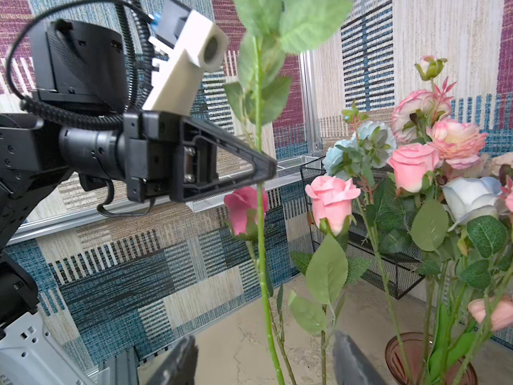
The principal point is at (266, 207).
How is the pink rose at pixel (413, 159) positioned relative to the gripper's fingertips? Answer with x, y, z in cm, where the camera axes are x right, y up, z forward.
(17.5, 10.5, 19.8)
